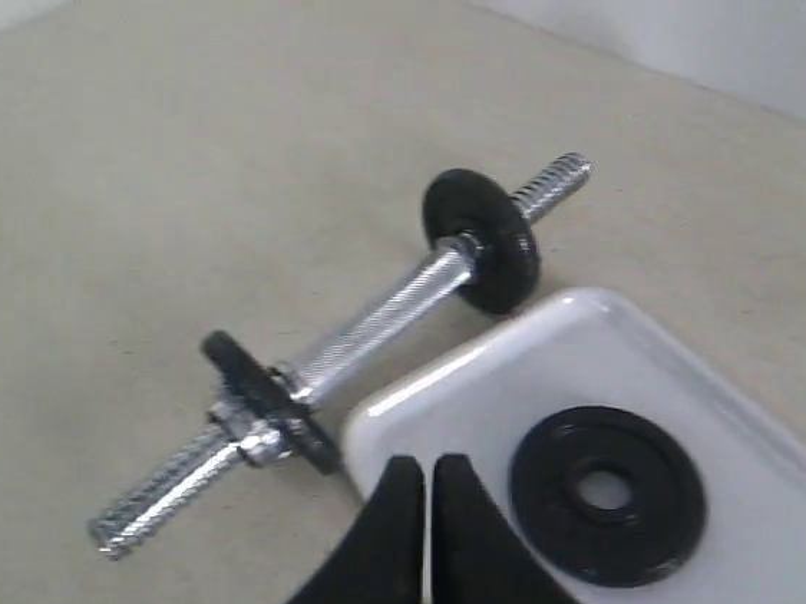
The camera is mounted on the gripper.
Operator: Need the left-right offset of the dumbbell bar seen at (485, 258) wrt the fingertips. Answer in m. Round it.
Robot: right: 0.03 m
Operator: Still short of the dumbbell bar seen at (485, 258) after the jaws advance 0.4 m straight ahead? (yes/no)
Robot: no
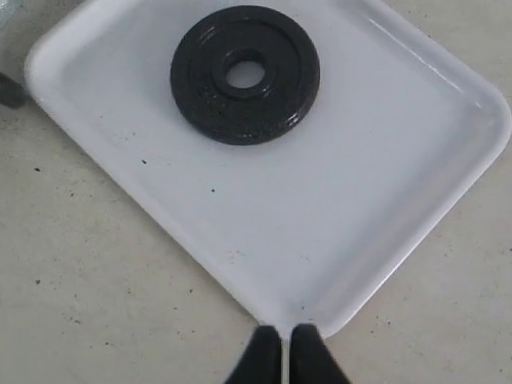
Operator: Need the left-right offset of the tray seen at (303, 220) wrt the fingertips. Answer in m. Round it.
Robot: right: 0.01 m
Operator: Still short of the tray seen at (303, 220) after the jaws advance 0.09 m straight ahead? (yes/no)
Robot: yes
